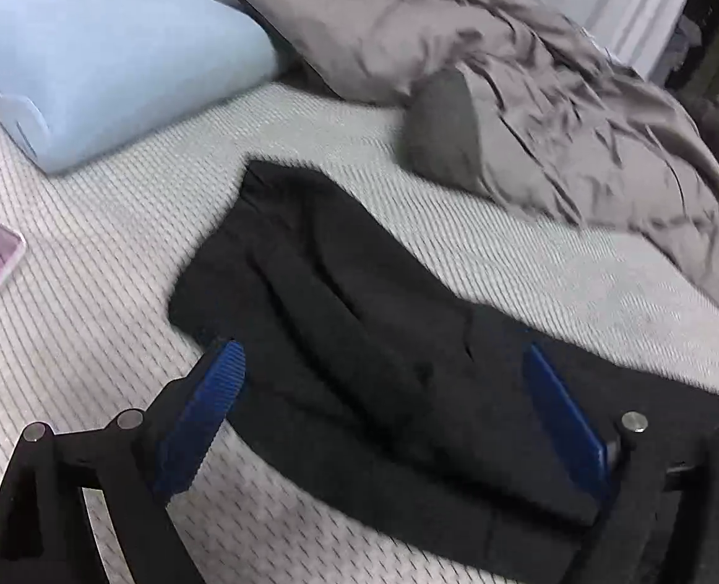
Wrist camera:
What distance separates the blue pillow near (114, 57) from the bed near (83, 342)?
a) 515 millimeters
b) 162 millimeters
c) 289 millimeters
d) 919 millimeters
c
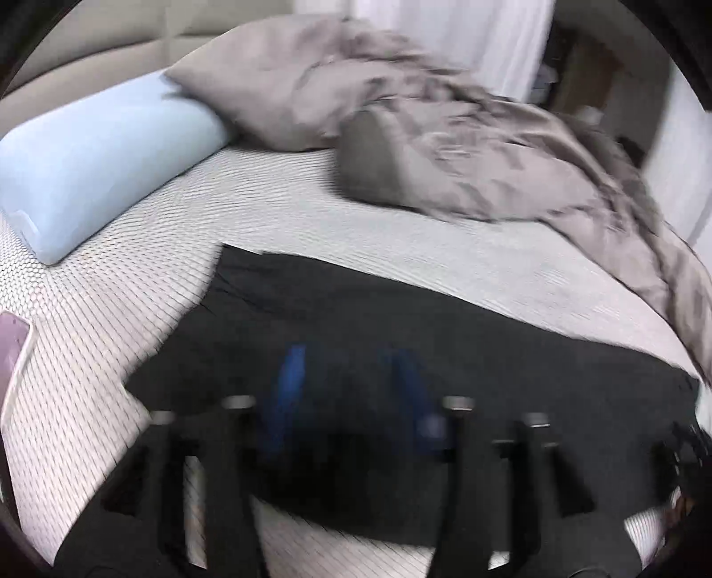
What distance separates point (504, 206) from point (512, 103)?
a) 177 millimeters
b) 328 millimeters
b
